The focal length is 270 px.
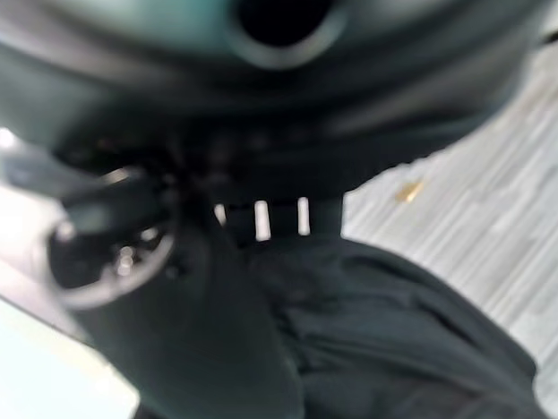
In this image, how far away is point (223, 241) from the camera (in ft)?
0.214

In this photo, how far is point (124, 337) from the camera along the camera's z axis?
0.053 meters

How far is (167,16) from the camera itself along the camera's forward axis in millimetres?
40

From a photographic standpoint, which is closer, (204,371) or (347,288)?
(204,371)

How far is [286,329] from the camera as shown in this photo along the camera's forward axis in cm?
8.6

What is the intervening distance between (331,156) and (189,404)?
0.219ft

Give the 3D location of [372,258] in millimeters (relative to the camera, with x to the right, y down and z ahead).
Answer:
(36, 19, 102)

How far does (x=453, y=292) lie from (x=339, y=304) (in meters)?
0.047

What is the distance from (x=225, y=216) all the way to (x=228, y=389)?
6.0 cm

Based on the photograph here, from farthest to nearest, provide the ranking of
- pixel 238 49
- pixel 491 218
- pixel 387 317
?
pixel 491 218 → pixel 387 317 → pixel 238 49

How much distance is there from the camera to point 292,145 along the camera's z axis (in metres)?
0.059

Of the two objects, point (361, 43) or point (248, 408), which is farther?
point (248, 408)

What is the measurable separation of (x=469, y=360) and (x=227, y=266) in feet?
0.269

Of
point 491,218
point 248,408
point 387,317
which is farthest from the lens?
point 491,218

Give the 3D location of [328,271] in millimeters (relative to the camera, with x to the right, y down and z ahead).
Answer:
(18, 23, 98)

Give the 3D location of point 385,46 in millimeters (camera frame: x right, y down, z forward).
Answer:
(17, -26, 44)

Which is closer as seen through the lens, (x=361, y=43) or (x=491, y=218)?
(x=361, y=43)

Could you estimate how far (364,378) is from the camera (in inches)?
3.11

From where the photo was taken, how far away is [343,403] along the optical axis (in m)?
0.076

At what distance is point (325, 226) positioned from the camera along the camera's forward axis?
4.18 inches

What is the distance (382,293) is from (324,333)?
2.7cm

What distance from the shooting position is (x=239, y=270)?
0.067 meters

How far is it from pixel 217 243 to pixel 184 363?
0.027 m
